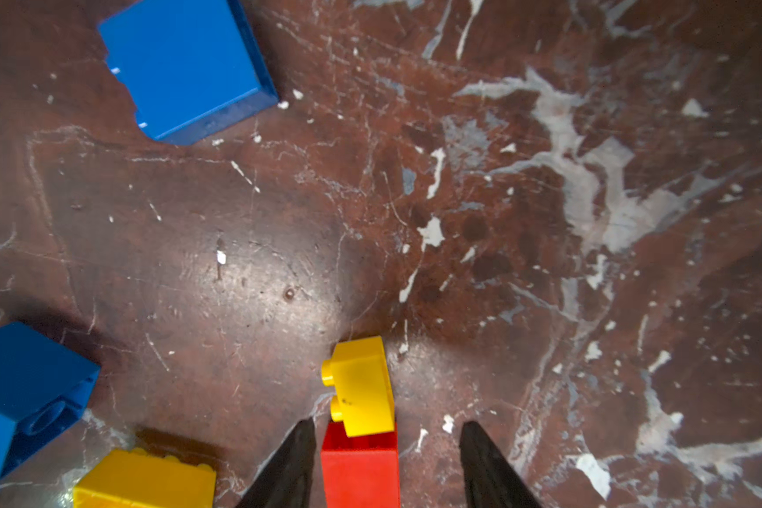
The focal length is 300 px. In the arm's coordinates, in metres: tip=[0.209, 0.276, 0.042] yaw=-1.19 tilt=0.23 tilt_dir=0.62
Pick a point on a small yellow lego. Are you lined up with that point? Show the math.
Small yellow lego: pixel (355, 371)
Spot straight below the gripper: (383, 393)
Error right in the image: about -0.011 m
Error up in the image: about 0.009 m
Image right, in the arm's axes = (cos(yaw), sin(yaw)) = (cos(-1.19), sin(-1.19)) = (0.372, -0.928)
Image up, in the arm's axes = (-sin(yaw), cos(yaw)) = (0.928, 0.372)
Move = error right * image right + error up * image up = -0.011 * (0.372, -0.928) + 0.009 * (0.928, 0.372) = (0.004, 0.014) m
Goal = tip + move = (0.209, 0.276) + (0.004, 0.014) = (0.213, 0.290) m
Length of the move = sqrt(0.004^2 + 0.014^2) = 0.015 m
Lined up (within 0.02 m)? 0.015 < 0.02, so yes
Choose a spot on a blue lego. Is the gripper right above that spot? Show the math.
Blue lego: pixel (33, 378)
Spot straight below the gripper: (383, 393)
Error right in the image: about -0.134 m
Error up in the image: about 0.004 m
Image right, in the arm's axes = (cos(yaw), sin(yaw)) = (cos(-1.19), sin(-1.19)) = (0.372, -0.928)
Image up, in the arm's axes = (-sin(yaw), cos(yaw)) = (0.928, 0.372)
Move = error right * image right + error up * image up = -0.134 * (0.372, -0.928) + 0.004 * (0.928, 0.372) = (-0.046, 0.126) m
Goal = tip + move = (0.209, 0.276) + (-0.046, 0.126) = (0.163, 0.402) m
Length of the move = sqrt((-0.046)^2 + 0.126^2) = 0.134 m
Lined up (within 0.02 m)? 0.134 >= 0.02, so no
